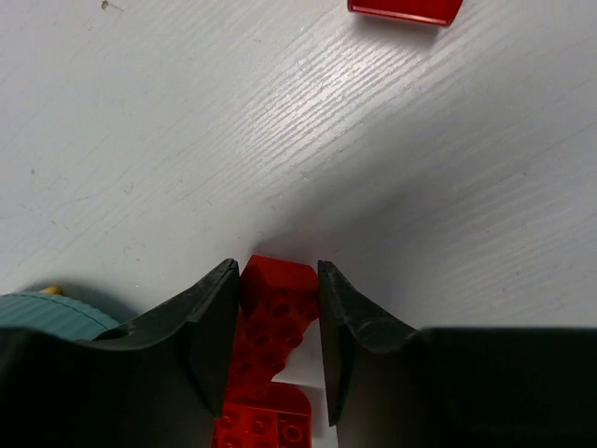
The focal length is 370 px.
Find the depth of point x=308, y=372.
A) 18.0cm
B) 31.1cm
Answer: A)
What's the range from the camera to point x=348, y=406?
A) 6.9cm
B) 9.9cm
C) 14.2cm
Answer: A)
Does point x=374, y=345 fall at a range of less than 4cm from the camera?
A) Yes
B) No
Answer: B)
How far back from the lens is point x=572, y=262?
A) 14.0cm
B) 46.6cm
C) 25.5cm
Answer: A)
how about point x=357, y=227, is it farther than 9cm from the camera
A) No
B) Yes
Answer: B)
